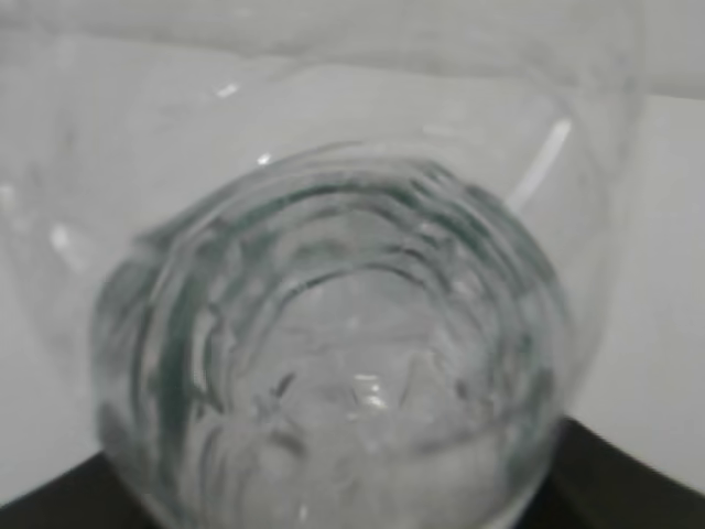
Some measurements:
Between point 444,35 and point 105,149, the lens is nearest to point 105,149.
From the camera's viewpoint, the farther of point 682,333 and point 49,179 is point 49,179.
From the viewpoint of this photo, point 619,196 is 31 centimeters away.
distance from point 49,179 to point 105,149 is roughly 3 centimeters
